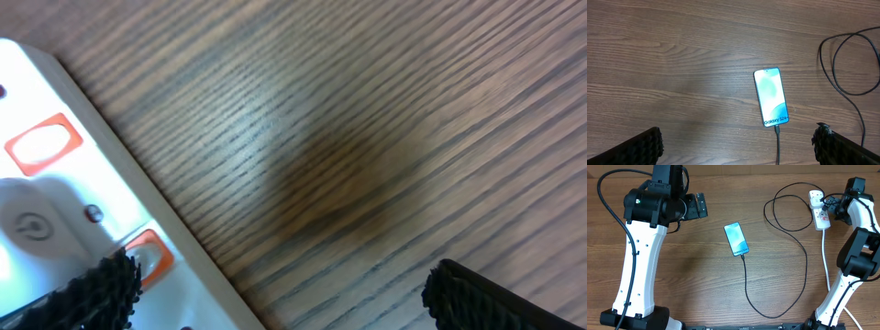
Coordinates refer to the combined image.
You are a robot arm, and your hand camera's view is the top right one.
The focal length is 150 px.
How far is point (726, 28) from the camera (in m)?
0.413
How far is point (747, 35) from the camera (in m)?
0.421
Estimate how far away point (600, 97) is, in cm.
35.7
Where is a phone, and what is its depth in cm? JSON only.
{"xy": [771, 96], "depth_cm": 41.4}
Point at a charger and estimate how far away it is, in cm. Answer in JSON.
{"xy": [777, 140], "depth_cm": 41.9}
